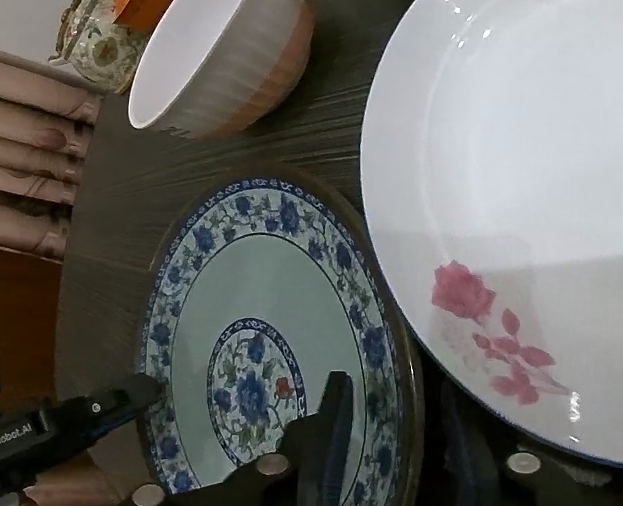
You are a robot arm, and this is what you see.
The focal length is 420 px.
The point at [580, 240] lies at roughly 94 millimetres from the camera.
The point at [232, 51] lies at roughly 155 millimetres from the camera.
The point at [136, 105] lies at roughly 203 millimetres from the camera.
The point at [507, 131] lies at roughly 112 millimetres from the camera.
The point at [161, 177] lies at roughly 294 millimetres from the camera.
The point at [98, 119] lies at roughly 526 millimetres from the camera.
